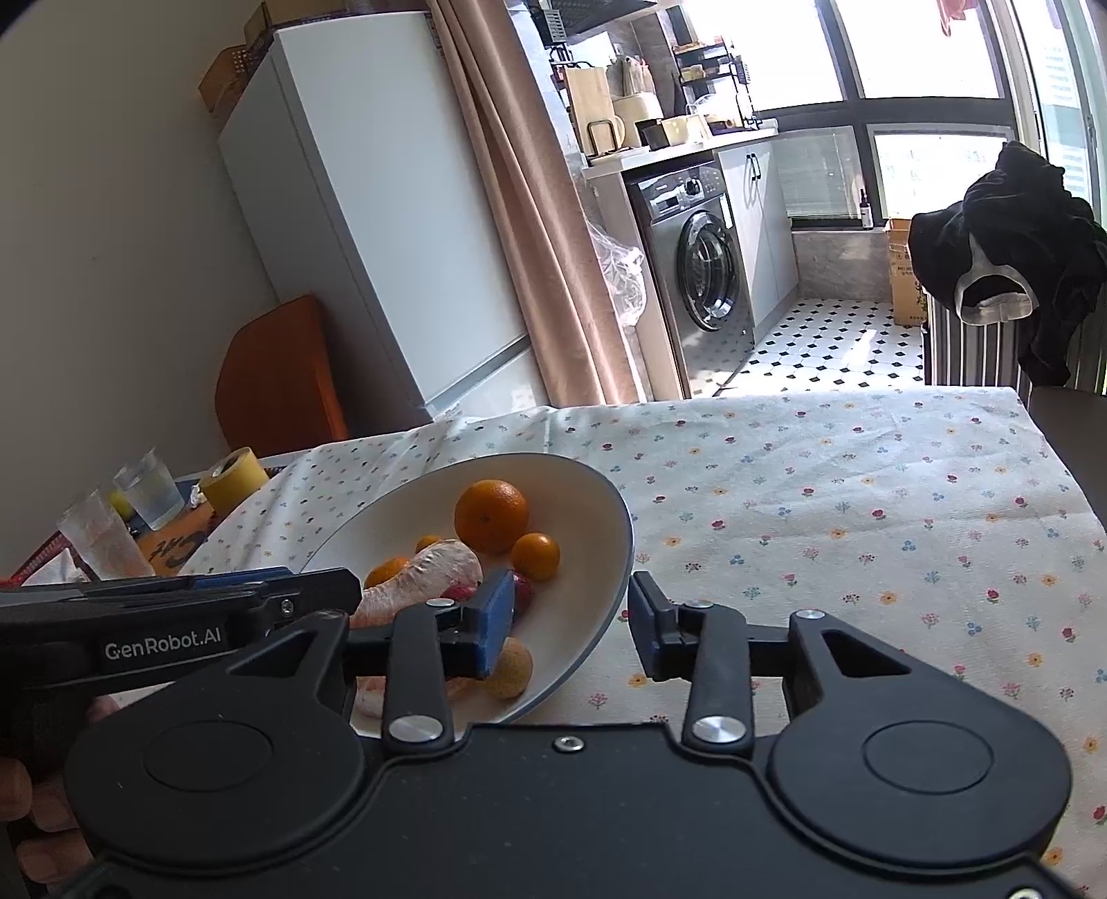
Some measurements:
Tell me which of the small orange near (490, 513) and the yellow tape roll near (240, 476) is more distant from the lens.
yellow tape roll

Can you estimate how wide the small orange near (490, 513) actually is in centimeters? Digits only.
4.3

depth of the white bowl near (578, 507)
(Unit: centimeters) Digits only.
28.0

